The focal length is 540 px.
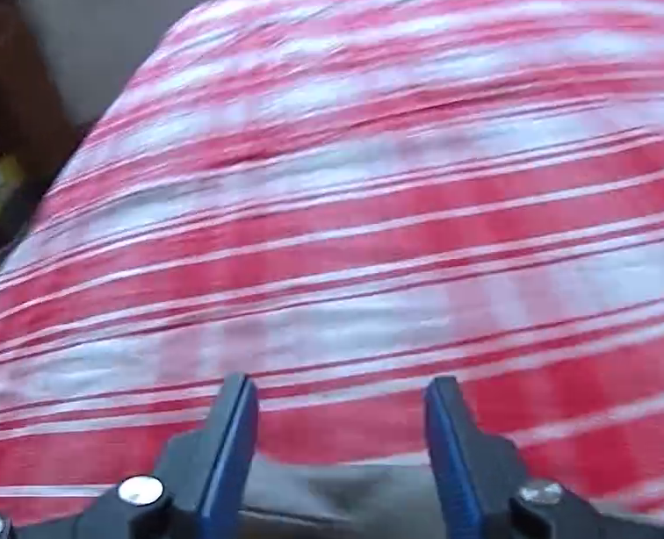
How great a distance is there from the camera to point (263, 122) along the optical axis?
488 millimetres

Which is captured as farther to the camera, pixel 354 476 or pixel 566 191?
pixel 566 191

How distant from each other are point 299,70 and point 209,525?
0.56 meters

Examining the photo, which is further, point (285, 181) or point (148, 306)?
point (285, 181)

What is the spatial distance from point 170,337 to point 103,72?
6.057ft

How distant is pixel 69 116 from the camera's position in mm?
1891

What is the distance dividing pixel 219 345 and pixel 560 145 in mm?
280

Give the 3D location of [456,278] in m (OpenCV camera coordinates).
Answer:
(0.069, 0.005, 0.293)

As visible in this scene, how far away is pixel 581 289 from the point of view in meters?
0.27

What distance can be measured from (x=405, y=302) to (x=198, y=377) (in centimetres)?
11.7

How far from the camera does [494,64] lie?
0.49 m

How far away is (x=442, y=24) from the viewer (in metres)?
0.61

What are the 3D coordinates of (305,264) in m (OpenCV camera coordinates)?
(-0.016, -0.003, 0.326)

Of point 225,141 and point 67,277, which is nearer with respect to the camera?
point 67,277

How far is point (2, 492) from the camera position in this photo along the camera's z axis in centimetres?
23.5

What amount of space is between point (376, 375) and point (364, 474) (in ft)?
0.19

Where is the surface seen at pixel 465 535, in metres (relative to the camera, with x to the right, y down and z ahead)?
(0.021, 0.043, 0.077)

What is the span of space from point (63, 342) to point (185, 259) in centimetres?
10.0

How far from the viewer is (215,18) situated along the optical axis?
0.86 metres

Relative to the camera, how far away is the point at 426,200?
1.145 feet

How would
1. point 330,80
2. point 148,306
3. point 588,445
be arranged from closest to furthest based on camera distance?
point 588,445, point 148,306, point 330,80

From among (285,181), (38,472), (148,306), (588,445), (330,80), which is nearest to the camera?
(588,445)

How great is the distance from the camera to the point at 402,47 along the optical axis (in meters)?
0.57
